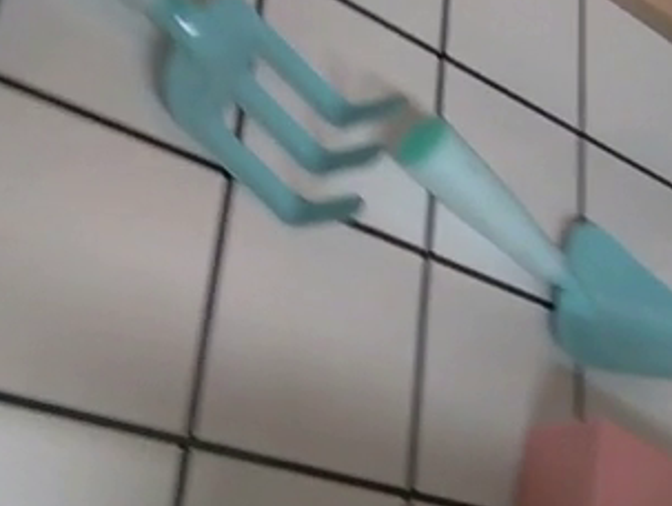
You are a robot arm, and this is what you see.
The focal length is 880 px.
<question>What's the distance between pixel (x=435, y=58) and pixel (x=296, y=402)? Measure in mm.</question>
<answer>182</answer>
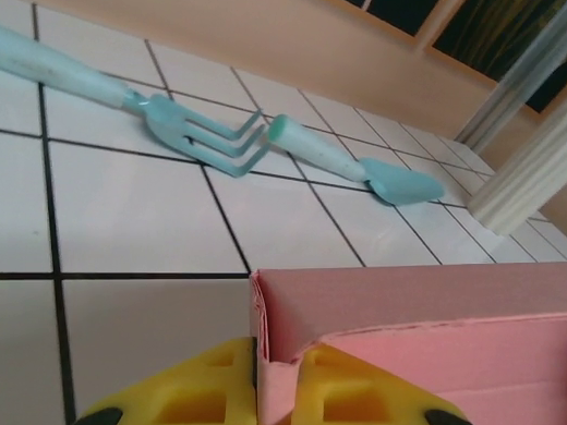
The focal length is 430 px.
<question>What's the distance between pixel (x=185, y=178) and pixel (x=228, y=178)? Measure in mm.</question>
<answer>36</answer>
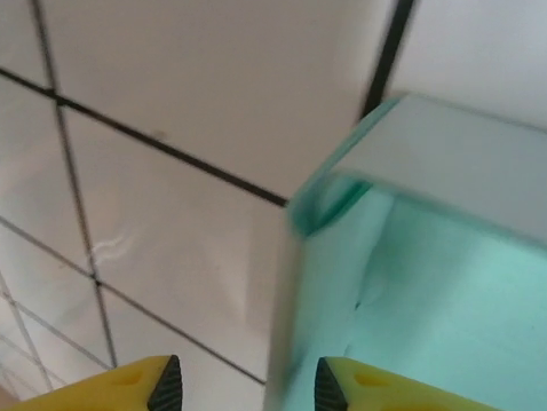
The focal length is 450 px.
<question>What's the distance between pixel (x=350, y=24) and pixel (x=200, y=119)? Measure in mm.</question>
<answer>48</answer>
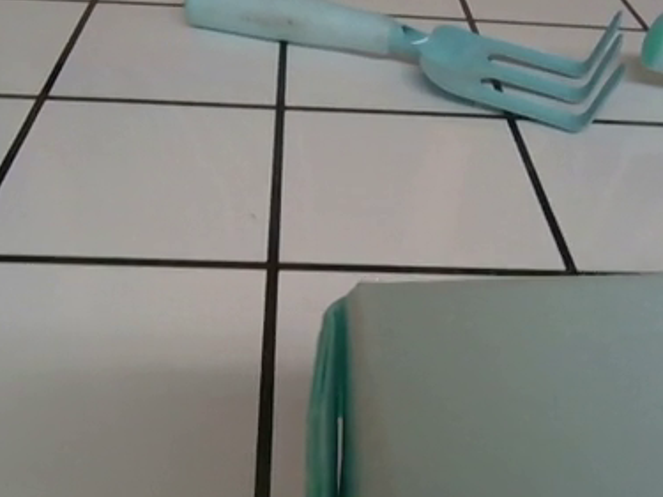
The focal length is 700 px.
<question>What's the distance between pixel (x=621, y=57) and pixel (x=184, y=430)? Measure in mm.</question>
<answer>296</answer>
